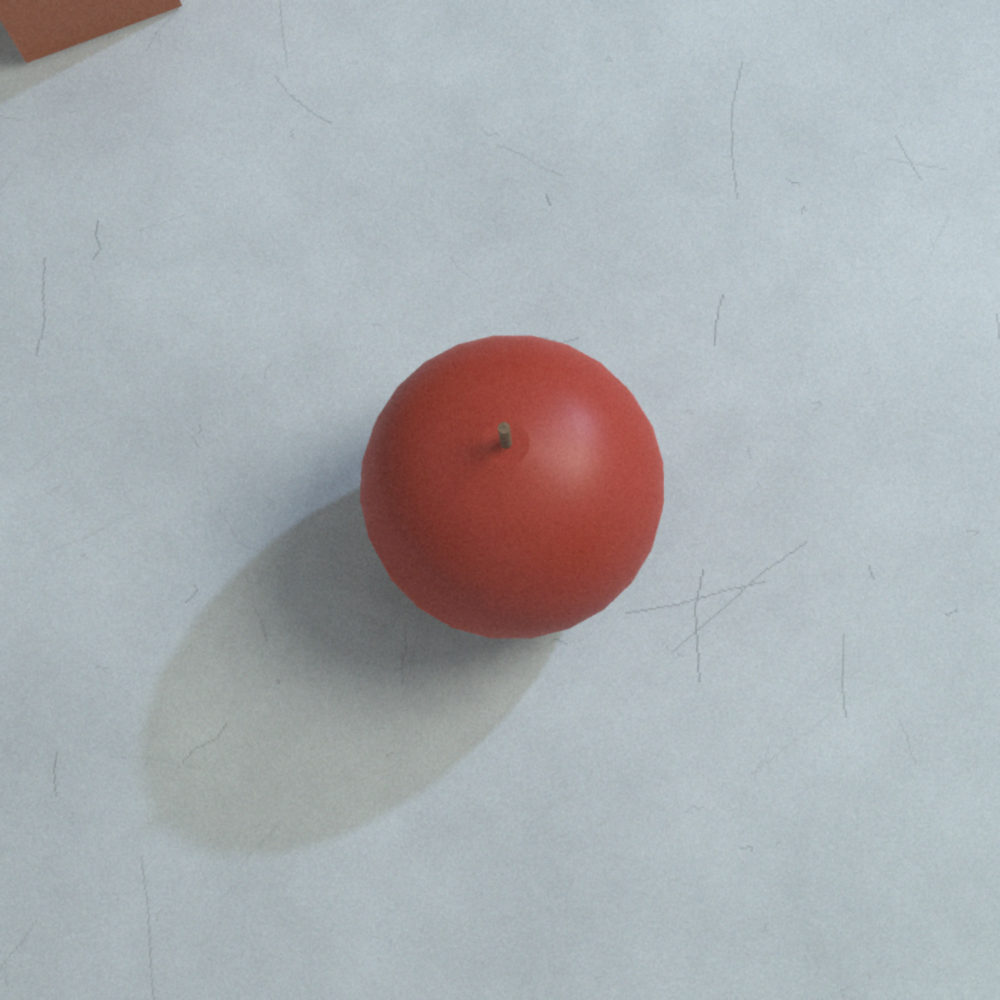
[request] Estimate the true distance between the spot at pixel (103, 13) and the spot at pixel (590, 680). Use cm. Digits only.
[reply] 22.6
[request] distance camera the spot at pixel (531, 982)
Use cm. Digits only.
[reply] 36.9
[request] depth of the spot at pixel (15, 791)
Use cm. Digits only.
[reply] 38.7
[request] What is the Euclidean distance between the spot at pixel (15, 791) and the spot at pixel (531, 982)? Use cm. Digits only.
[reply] 13.3
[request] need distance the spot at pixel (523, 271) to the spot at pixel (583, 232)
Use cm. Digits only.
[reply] 1.9
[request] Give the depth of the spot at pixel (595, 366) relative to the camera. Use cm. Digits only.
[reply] 35.7
